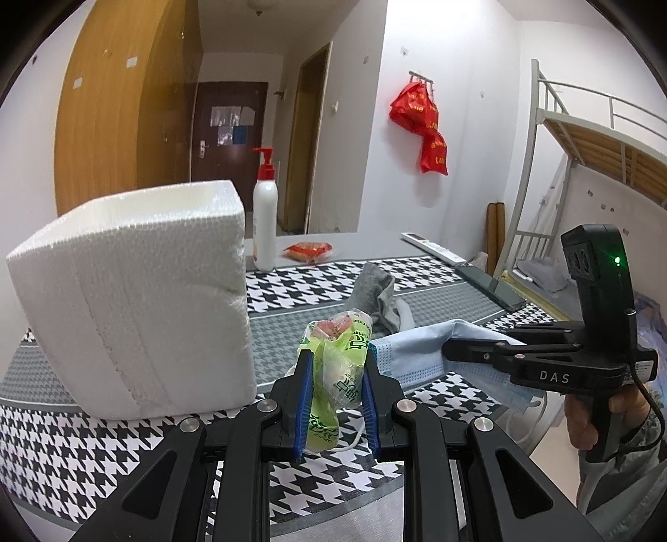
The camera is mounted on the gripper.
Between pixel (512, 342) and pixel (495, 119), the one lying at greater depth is pixel (495, 119).
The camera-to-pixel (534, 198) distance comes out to 1.68 metres.
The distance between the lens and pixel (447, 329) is 0.19 metres.
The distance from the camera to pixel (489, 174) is 1.78 metres.
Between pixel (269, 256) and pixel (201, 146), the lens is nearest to pixel (269, 256).
